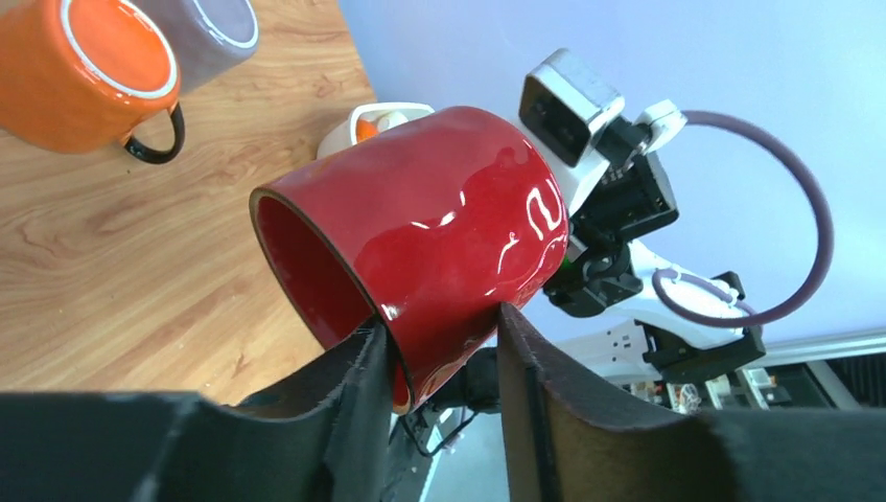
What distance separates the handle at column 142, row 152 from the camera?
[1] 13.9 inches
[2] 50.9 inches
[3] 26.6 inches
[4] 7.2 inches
[1]
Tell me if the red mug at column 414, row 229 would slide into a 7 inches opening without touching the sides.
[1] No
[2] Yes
[2]
